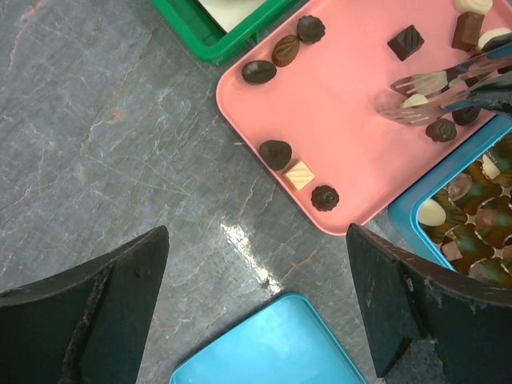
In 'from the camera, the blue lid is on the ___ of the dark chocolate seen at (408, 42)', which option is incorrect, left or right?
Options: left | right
right
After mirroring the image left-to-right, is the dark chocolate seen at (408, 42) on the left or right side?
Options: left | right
left
